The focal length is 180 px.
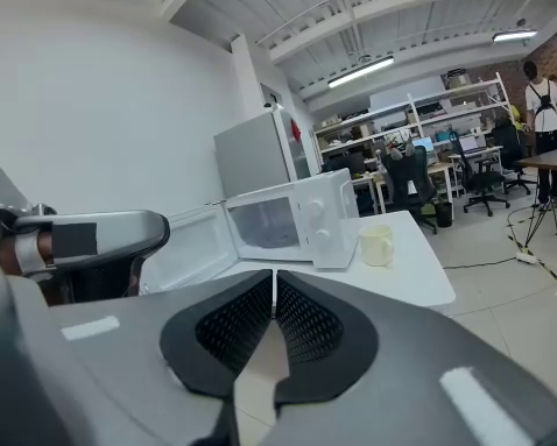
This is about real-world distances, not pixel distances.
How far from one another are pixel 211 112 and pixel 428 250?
5.017 feet

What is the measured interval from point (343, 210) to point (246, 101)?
1646 mm

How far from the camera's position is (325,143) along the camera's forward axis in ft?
9.959

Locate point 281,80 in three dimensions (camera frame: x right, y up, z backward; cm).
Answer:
(4.0, 184.3, -183.4)

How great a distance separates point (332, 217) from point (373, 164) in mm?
2865

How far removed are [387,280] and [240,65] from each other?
2.142 m

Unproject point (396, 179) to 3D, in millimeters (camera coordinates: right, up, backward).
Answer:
(1318, 435, -1695)

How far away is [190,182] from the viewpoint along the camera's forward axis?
3.333ft

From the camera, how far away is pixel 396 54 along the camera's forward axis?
69.89 inches

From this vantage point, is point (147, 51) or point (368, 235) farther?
point (147, 51)

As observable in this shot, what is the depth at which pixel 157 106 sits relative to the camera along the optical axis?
2.662ft

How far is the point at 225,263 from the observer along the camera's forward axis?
0.606 metres

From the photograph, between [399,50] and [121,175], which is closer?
[121,175]

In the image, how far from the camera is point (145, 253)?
0.323 feet

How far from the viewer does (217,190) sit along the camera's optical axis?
1181 millimetres

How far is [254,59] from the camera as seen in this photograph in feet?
4.498

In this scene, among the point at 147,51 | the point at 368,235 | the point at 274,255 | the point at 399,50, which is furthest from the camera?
the point at 399,50

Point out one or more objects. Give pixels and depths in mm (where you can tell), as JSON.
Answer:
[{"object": "microwave", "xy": [291, 221]}, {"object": "cup", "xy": [378, 242], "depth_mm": 373}]
